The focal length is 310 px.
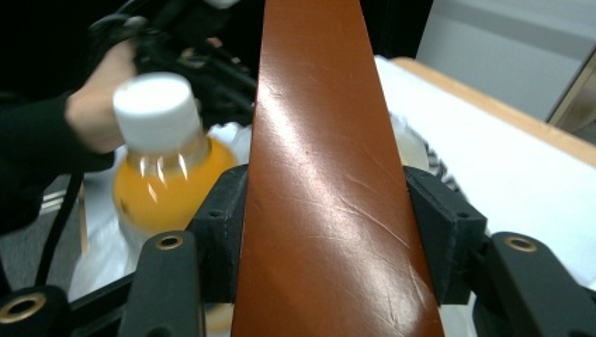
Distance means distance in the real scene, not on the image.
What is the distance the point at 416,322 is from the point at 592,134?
1.92 meters

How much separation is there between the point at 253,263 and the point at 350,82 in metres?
0.09

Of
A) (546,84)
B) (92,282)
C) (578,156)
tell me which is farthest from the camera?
(546,84)

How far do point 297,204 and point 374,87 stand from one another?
7.4 cm

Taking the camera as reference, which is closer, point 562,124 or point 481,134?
point 481,134

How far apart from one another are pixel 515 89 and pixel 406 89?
1.11 meters

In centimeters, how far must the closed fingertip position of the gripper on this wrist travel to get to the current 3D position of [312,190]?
2.2

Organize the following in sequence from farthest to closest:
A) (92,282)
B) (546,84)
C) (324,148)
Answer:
(546,84) → (92,282) → (324,148)

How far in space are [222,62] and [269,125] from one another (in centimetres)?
17.4

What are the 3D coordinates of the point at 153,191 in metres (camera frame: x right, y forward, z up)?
(-0.059, 0.124, -0.010)

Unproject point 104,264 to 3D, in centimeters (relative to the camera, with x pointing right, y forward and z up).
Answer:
(-14.3, 22.5, -7.2)

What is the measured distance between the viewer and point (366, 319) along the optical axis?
0.07 meters

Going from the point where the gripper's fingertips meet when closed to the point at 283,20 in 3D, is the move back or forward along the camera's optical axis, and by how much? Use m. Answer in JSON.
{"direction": "forward", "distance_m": 0.060}

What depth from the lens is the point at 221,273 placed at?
7.2 centimetres

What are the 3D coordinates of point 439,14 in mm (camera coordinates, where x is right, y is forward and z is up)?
(665, 1423, 721)

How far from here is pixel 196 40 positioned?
227mm

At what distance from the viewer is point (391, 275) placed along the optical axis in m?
0.08

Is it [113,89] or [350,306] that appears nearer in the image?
[350,306]

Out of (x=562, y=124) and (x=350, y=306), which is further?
(x=562, y=124)

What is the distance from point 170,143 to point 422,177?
0.09 meters

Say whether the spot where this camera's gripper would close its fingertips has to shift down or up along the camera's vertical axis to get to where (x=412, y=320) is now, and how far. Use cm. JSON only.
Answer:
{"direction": "down", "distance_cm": 2.9}

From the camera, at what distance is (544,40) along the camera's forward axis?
113.6cm

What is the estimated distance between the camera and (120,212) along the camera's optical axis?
0.430 feet

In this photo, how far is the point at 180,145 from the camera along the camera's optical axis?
0.12 meters

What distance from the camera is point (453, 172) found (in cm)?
33.1

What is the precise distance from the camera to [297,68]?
0.14m

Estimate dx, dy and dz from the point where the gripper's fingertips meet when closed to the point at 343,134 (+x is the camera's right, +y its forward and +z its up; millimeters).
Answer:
(7, -5, 19)
